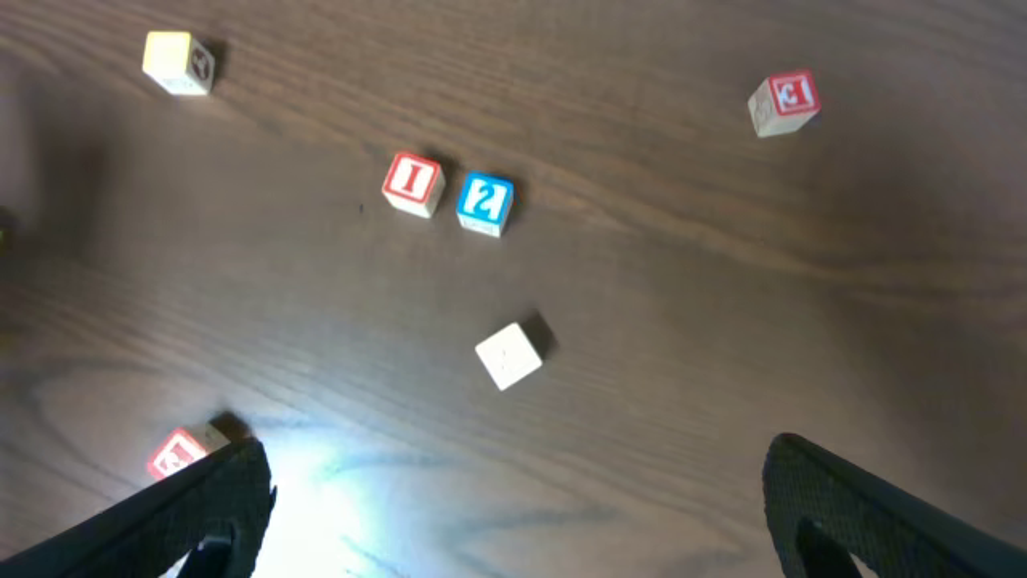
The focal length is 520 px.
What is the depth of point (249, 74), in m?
0.385
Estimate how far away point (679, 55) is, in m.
0.382
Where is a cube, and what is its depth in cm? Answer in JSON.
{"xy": [782, 101], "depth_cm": 34.1}
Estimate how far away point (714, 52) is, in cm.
38.2
